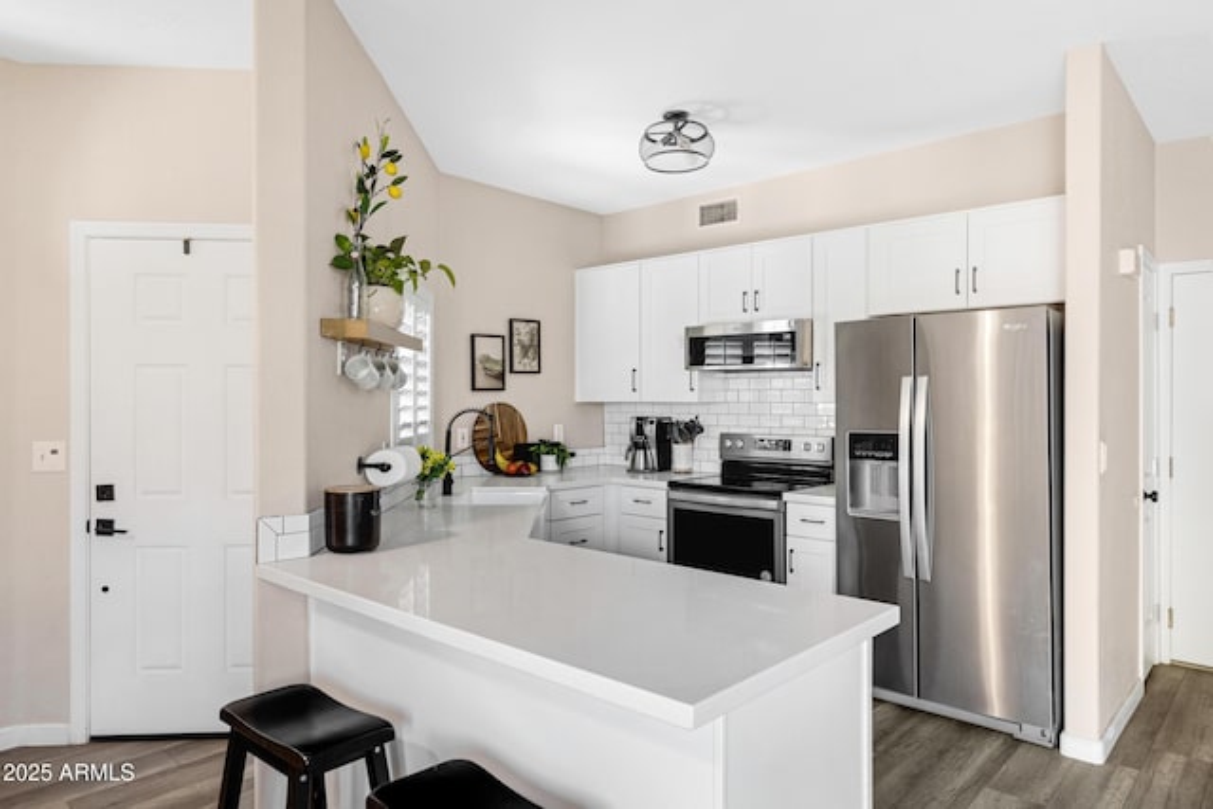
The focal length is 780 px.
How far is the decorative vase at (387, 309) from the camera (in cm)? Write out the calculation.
Endpoints: (385, 286), (385, 325)
Real span ≈ 13.4 cm
Span in the image = 325 - 286 = 39 px
Distance = focal length × real span / span in the image = 780 × 13.4 / 39 = 268.0 cm
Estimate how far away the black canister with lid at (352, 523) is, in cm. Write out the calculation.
Endpoints: (352, 484), (352, 553)
Real span ≈ 20.6 cm
Span in the image = 553 - 484 = 69 px
Distance = focal length × real span / span in the image = 780 × 20.6 / 69 = 232.9 cm
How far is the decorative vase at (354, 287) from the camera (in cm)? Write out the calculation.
Endpoints: (357, 255), (355, 319)
Real span ≈ 20.9 cm
Span in the image = √((357 - 355)² + (319 - 255)²) = 64 px
Distance = focal length × real span / span in the image = 780 × 20.9 / 64 = 254.7 cm
